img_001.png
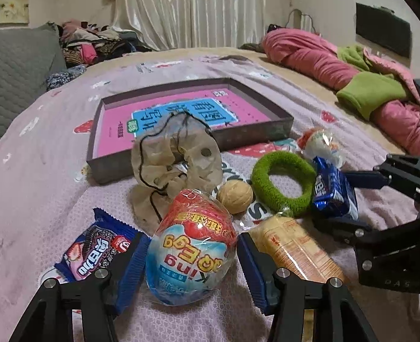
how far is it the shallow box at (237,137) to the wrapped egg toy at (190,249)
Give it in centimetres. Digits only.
18.8
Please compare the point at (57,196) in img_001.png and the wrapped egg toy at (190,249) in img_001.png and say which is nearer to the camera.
wrapped egg toy at (190,249) in img_001.png
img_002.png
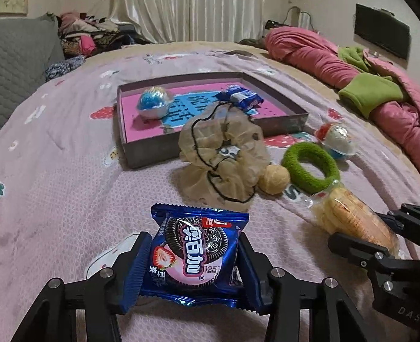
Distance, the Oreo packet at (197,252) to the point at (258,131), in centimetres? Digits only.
13.1
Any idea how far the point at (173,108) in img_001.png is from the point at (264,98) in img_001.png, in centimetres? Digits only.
17.6
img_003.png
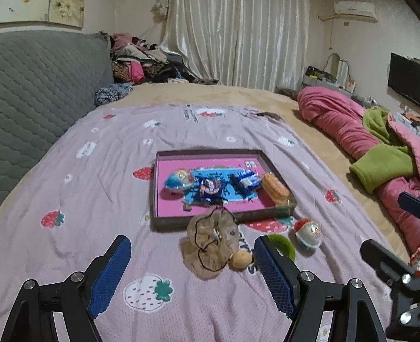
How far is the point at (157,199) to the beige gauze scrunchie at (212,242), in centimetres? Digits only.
16.6
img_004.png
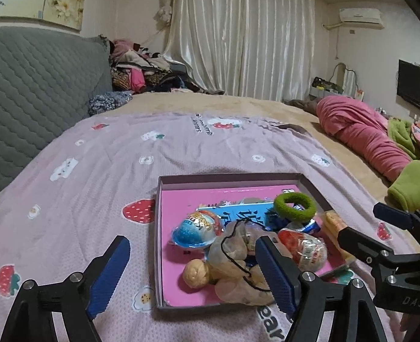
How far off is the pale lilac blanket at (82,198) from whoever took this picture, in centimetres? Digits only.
28.3
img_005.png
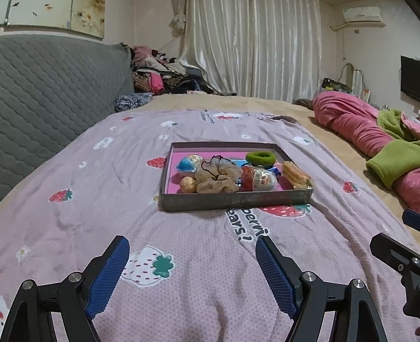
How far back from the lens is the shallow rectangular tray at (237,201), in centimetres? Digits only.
33.3
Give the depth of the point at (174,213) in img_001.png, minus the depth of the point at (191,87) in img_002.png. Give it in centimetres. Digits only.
-28.0
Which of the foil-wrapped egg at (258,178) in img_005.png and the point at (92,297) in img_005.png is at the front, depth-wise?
point at (92,297) in img_005.png
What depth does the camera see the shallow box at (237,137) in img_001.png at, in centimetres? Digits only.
25.2
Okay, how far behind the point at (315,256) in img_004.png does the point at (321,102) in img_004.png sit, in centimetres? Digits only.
67.9
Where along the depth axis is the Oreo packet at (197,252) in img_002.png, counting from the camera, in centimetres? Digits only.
9.6
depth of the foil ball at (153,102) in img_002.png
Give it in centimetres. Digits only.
25.2
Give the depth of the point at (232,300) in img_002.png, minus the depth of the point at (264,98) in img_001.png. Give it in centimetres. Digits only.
-25.5
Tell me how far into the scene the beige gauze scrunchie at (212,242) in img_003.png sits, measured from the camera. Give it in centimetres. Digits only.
28.5
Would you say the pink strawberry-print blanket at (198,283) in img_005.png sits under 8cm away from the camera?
Nope
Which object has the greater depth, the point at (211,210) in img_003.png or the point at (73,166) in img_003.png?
point at (73,166) in img_003.png
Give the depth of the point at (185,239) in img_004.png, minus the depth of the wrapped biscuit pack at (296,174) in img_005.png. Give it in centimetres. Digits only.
-15.1
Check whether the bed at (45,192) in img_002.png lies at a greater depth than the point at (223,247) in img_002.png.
Yep
